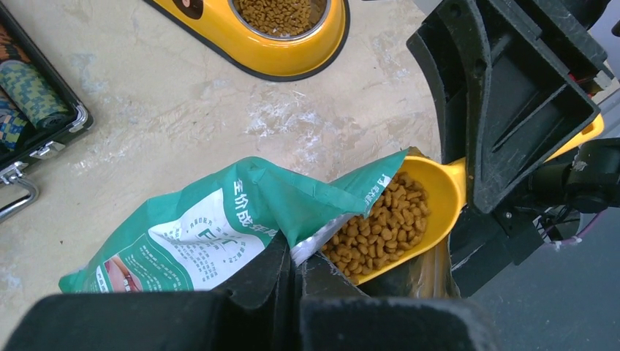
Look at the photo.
> nearer the camera? the spot at pixel (x=53, y=55) or the spot at pixel (x=599, y=335)
The spot at pixel (x=53, y=55)
> More than 7 cm between the camera and the spot at pixel (x=493, y=170)? Write 1 for yes and 0 for no.
1
> Distance of the spot at pixel (x=599, y=281) from camera < 100 cm? Write 1 for yes and 0 for no.
1
> What's the depth to the spot at pixel (x=35, y=142)? A rough figure will do.
35 cm
